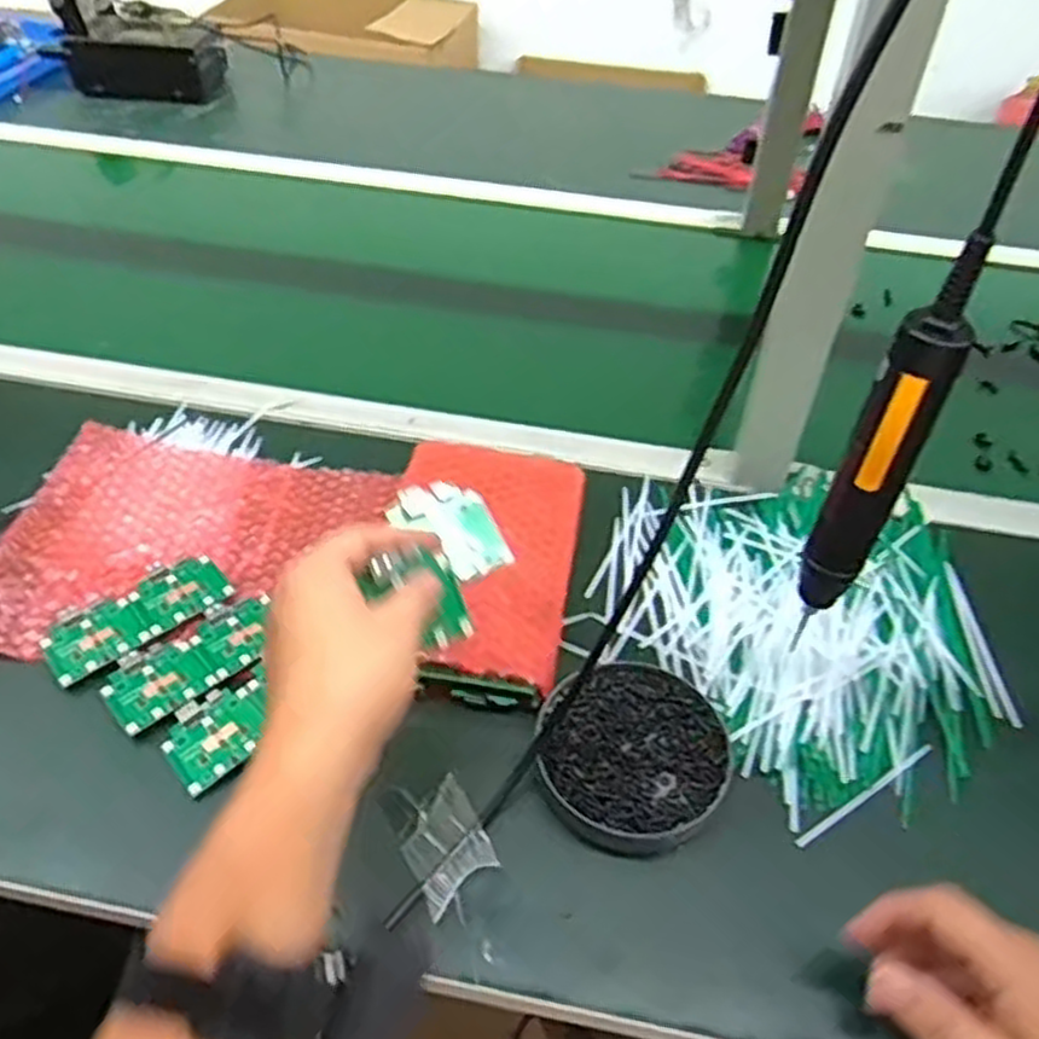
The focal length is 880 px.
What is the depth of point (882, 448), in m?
0.42
